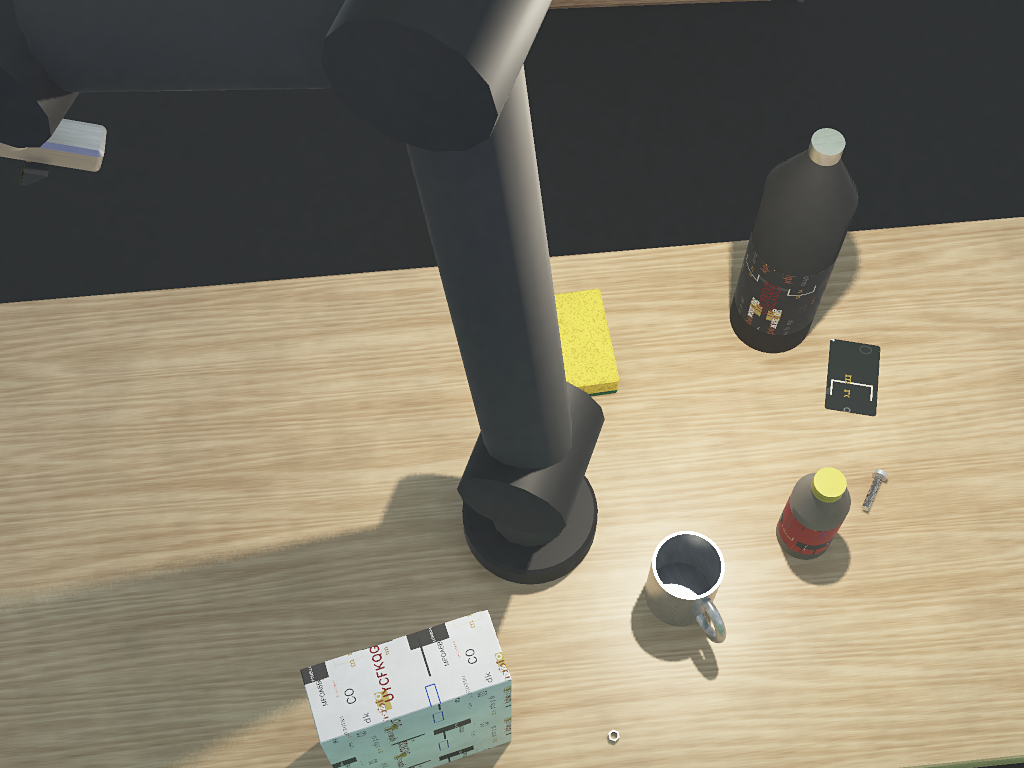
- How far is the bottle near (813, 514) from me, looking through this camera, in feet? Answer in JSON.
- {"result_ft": 4.2}
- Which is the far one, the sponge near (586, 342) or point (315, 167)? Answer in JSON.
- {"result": "point (315, 167)"}
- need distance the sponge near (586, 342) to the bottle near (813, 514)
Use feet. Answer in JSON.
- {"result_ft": 1.0}
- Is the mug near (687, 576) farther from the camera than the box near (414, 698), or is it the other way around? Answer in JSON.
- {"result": "mug"}
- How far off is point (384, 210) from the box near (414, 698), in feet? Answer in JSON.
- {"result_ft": 4.8}
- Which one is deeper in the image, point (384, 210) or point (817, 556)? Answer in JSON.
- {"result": "point (384, 210)"}
